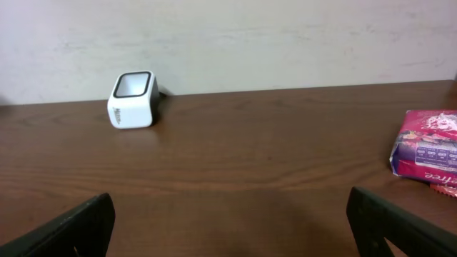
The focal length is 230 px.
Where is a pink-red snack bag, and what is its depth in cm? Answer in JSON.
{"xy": [423, 160], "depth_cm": 29.3}
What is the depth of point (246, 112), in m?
0.52
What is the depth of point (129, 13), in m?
0.52
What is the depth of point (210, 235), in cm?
26.9
